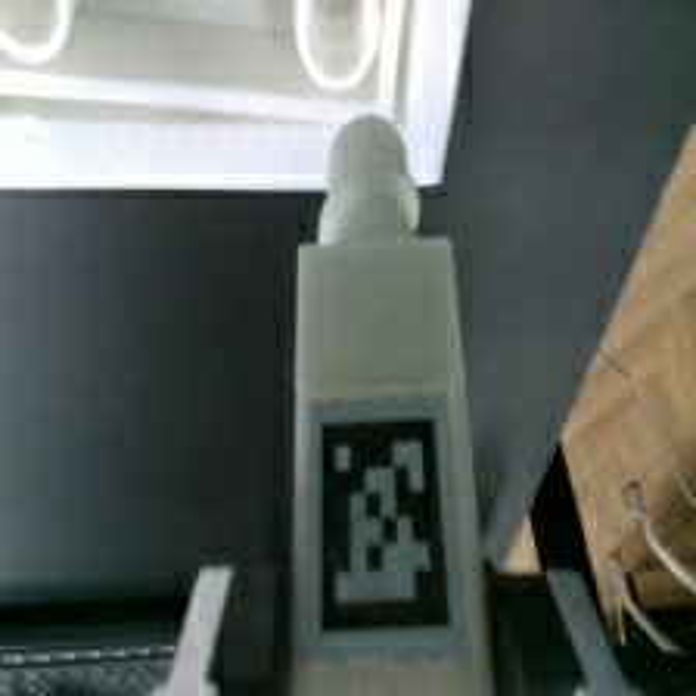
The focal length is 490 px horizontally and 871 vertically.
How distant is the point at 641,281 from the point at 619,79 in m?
1.541

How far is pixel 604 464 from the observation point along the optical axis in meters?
2.055

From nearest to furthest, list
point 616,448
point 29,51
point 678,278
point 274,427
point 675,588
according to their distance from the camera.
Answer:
1. point 29,51
2. point 274,427
3. point 678,278
4. point 616,448
5. point 675,588

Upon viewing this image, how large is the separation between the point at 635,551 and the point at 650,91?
2.651 m

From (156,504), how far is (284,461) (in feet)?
0.333

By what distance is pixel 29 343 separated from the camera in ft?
0.948

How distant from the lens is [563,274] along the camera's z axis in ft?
1.024

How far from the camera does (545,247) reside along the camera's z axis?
11.78 inches

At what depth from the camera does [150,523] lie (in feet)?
1.286

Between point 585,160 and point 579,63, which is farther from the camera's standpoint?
point 585,160

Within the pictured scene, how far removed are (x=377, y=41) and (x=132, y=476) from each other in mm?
268

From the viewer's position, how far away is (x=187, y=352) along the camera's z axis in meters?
0.307

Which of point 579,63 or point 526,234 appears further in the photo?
point 526,234

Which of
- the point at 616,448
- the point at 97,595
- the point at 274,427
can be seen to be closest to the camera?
the point at 274,427

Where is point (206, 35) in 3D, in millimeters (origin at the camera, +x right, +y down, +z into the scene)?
(-63, -74, 212)

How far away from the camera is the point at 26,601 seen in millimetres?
428

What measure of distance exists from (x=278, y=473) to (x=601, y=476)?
2.070m

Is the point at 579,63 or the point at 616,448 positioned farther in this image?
the point at 616,448

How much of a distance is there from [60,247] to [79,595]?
9.65 inches

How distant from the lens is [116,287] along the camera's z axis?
27.7cm

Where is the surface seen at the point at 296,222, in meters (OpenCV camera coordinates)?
(-0.031, -0.037, 0.269)

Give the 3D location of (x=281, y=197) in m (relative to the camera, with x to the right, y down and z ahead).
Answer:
(-0.038, -0.044, 0.261)

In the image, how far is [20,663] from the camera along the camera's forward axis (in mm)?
445
